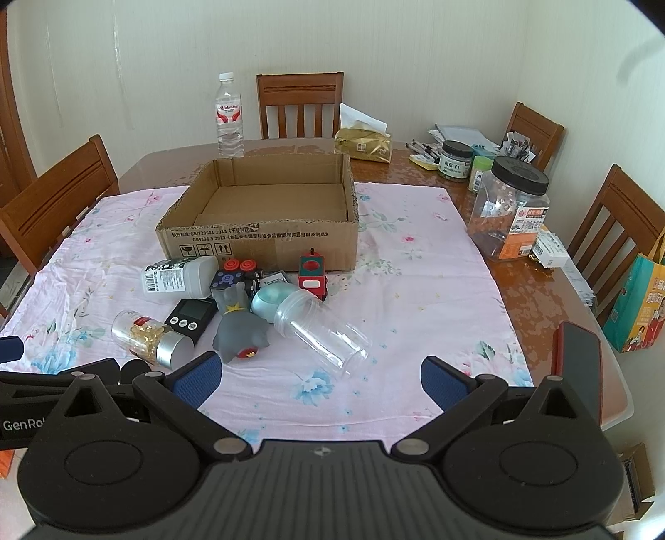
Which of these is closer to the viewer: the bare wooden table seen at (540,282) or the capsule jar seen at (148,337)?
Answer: Going with the capsule jar.
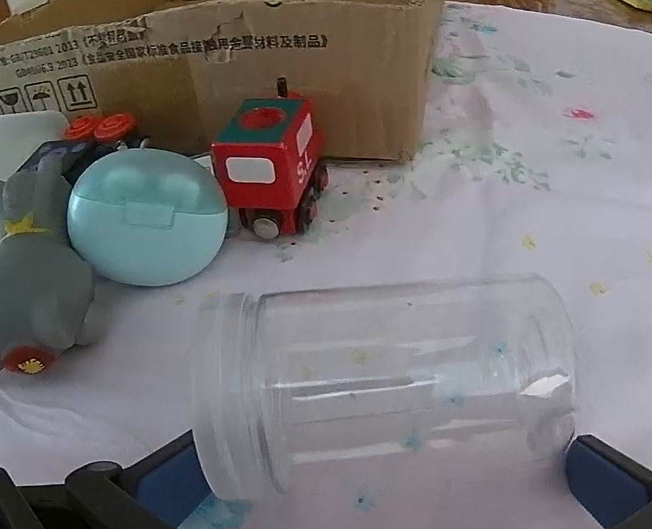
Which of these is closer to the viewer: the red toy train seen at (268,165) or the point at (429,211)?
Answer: Going with the red toy train seen at (268,165).
